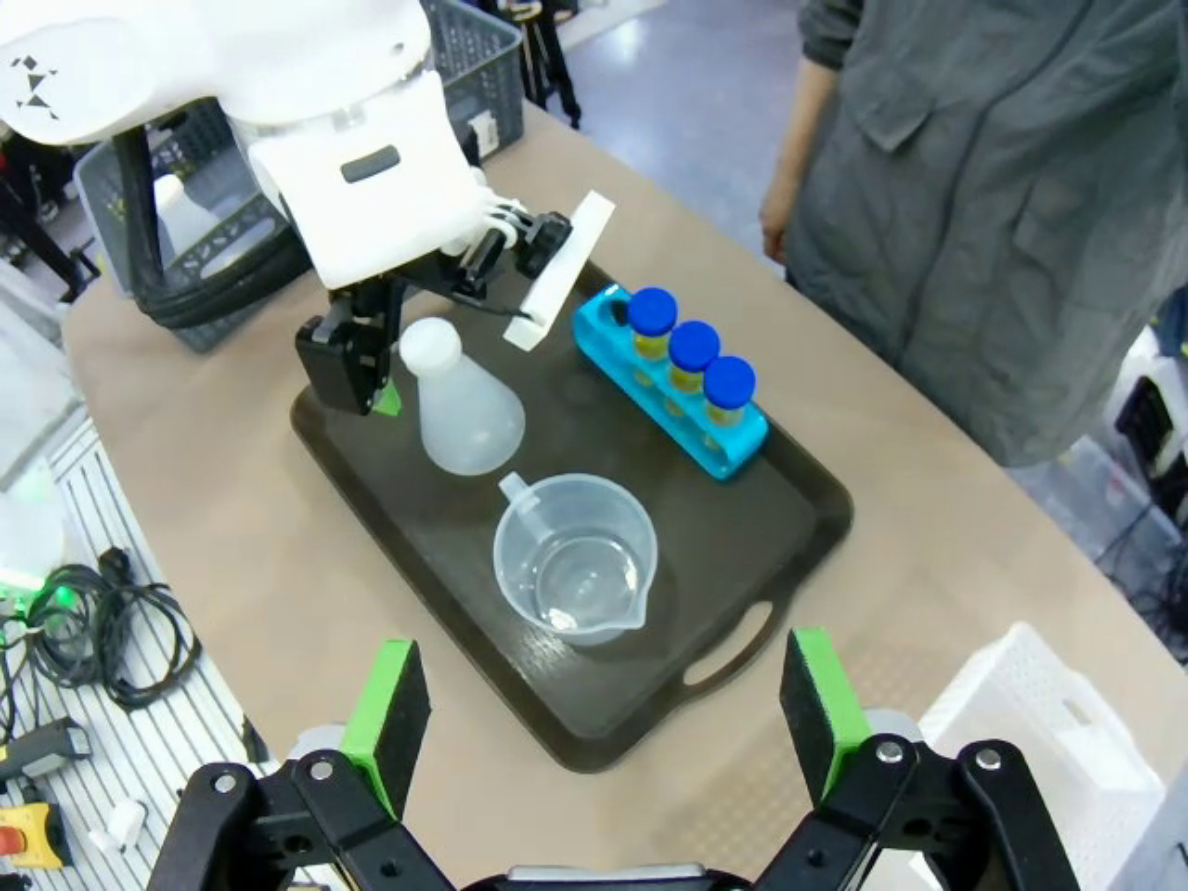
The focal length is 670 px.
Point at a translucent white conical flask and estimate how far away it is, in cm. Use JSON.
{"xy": [466, 398], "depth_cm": 45.2}
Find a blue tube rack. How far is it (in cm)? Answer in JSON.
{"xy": [654, 394], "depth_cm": 51.9}
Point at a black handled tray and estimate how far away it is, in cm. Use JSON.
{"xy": [743, 539], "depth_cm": 49.7}
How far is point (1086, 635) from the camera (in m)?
0.446
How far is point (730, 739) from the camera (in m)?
0.447
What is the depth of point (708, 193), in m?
1.793
